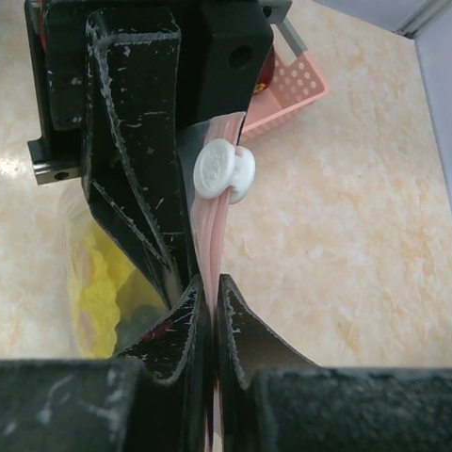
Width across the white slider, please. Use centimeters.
Close to 2.0cm.
